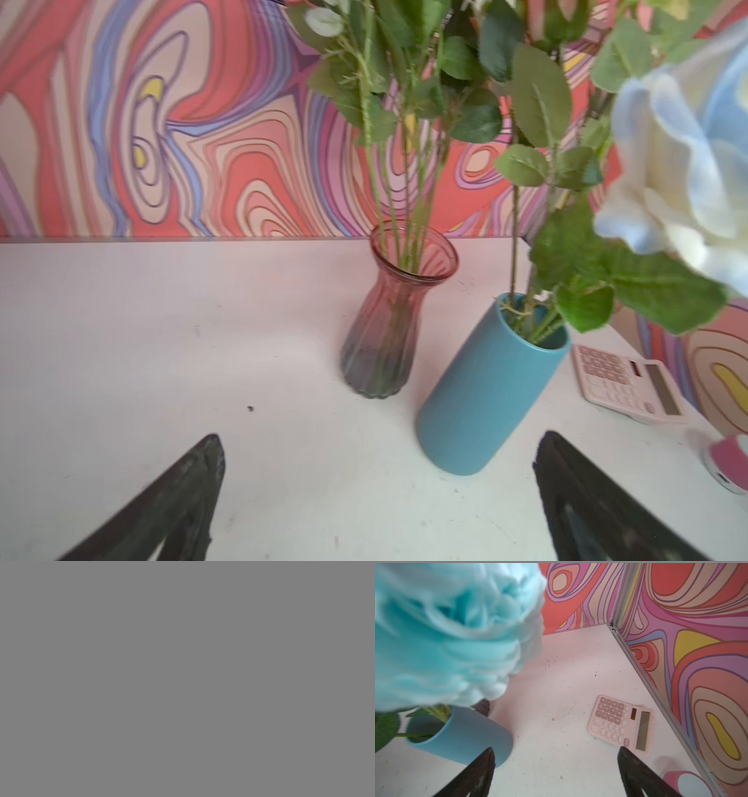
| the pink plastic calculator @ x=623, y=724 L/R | Right |
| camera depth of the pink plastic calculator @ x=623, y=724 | 0.344 m |
